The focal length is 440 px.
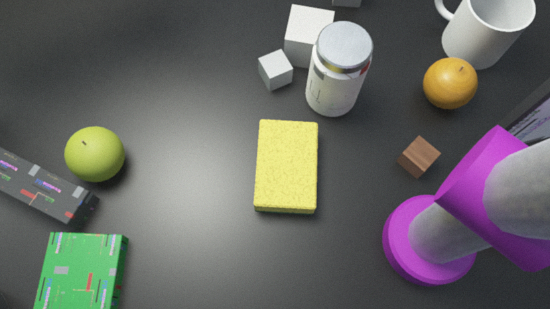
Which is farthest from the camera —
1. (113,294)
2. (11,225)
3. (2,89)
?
(2,89)

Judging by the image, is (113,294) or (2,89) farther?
(2,89)

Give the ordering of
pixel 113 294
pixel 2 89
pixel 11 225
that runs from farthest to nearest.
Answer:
1. pixel 2 89
2. pixel 11 225
3. pixel 113 294

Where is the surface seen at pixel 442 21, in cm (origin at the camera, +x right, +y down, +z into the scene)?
(24.4, -19.4, 63.1)

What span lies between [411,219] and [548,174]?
0.959 ft

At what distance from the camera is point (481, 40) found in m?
0.547

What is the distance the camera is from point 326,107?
21.37 inches

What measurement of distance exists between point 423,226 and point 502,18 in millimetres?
350

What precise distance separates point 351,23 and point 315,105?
115mm

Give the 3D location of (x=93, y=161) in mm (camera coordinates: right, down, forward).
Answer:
(-201, 8, 483)

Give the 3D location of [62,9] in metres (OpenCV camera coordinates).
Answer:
(-0.303, -0.207, 0.624)

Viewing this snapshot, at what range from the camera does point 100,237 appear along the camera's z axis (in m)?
0.481

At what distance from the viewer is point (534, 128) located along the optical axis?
389 millimetres

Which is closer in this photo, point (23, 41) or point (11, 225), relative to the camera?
point (11, 225)

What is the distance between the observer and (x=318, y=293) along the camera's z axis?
0.489 metres

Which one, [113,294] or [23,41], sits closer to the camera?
[113,294]

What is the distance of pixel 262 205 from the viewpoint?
0.494 metres

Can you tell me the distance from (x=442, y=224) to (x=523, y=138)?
12.1cm

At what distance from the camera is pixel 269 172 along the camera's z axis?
1.667 feet

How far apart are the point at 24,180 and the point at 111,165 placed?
0.098 metres

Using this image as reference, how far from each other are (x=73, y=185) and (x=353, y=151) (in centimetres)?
33.5

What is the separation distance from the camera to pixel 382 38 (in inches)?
24.32

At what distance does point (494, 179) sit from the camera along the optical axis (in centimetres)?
28.0
